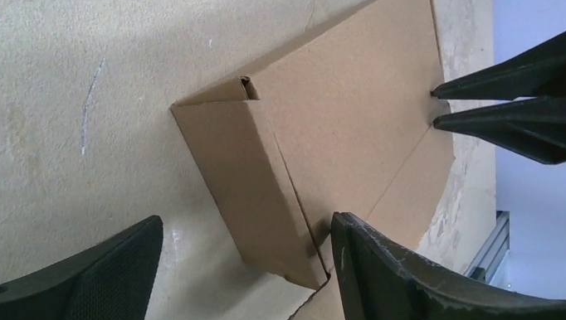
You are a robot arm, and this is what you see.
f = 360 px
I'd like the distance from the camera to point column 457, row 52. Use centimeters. 44.8 centimeters
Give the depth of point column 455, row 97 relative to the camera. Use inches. 9.1 inches
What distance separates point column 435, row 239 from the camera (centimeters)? 40.5 centimeters
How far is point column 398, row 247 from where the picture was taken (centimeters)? 10.8 centimeters
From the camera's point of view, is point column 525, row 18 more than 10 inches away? yes
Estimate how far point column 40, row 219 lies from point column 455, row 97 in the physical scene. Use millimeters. 233 millimeters
